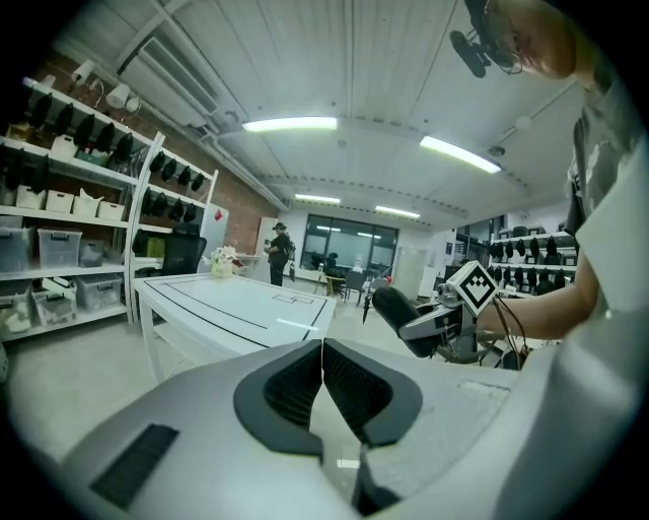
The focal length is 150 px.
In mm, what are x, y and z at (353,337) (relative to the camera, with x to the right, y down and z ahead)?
(422, 1076, 1988)

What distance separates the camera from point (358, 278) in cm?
327.2

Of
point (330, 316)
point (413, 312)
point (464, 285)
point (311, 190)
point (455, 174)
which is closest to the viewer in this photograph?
point (464, 285)

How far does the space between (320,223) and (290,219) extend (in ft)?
3.141

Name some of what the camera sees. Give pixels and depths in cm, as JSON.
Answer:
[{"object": "case", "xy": [397, 313], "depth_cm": 24.1}, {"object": "table", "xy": [234, 304], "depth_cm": 49.9}]

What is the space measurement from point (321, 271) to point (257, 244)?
278.1 cm

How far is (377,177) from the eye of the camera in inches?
117.73

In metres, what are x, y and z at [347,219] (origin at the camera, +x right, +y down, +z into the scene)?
(0.720, -1.219, 4.455)

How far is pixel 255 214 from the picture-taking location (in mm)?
4184

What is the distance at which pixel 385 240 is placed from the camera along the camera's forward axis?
4.403 meters

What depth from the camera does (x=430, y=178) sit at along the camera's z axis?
8.045 feet

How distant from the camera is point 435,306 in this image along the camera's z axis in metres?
0.245

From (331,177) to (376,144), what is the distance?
5.018 ft

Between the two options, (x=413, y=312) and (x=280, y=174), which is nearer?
(x=413, y=312)

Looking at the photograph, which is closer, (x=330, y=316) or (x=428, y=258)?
(x=330, y=316)

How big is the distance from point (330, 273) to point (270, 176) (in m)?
3.169

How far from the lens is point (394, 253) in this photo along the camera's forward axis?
4.472 metres

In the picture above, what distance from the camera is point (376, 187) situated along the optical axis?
345.9 centimetres
